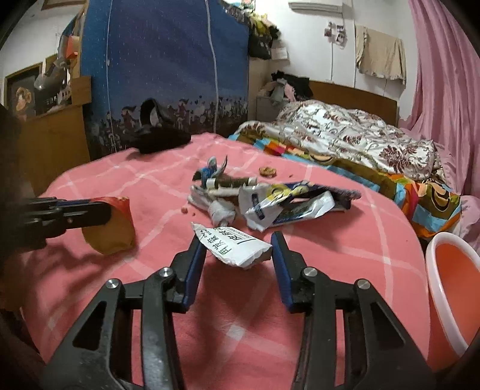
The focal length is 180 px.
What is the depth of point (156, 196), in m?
0.21
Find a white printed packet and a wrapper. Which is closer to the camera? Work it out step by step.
White printed packet: at (237, 247), depth: about 10.4 cm
Wrapper: at (115, 234), depth: about 13.1 cm
Comparison: 10.4 < 13.1
Closer to the camera: white printed packet
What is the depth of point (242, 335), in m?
0.09
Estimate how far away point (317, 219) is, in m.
0.17
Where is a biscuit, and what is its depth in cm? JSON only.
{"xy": [268, 171], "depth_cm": 28.7}
